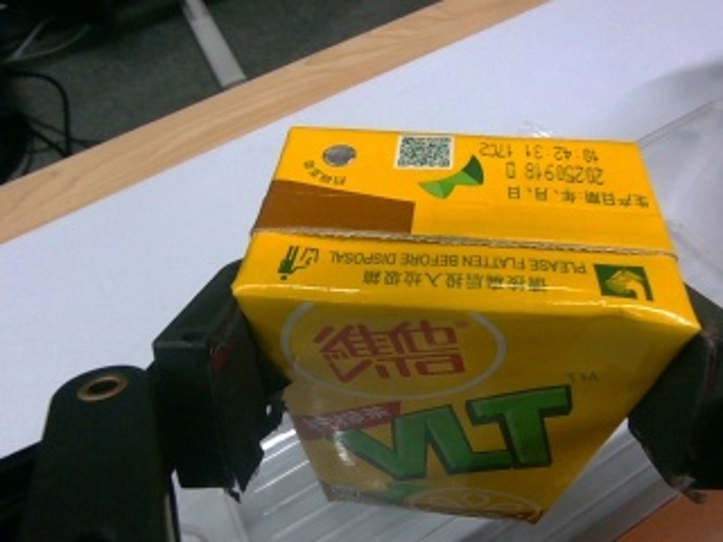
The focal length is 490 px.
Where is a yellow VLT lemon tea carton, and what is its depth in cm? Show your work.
Location: (462, 290)
Opposite edges: (248, 316), (690, 336)
Size in pixels = sqrt((690 - 248)**2 + (336 - 316)**2) = 442 px
Real size ~ 6.7 cm
Depth = focal length * real size / size in pixels = 490 * 6.7 / 442 = 7.4 cm
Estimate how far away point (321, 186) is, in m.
0.09
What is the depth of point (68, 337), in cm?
25.4
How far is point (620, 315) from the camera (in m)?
0.07
